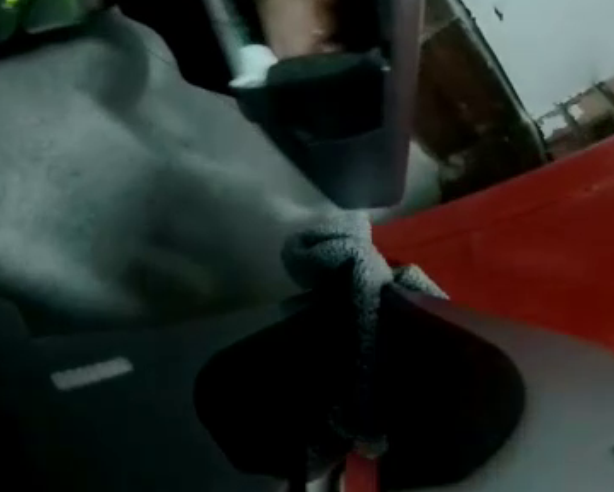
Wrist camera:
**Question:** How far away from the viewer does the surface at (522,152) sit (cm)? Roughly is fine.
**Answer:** 23

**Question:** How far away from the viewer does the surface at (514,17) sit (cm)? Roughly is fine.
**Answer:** 13

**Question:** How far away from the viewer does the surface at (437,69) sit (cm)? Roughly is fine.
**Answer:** 20

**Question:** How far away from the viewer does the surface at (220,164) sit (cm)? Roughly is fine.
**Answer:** 16

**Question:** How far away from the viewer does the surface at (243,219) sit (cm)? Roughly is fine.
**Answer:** 16

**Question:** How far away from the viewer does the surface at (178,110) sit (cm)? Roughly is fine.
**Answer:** 15

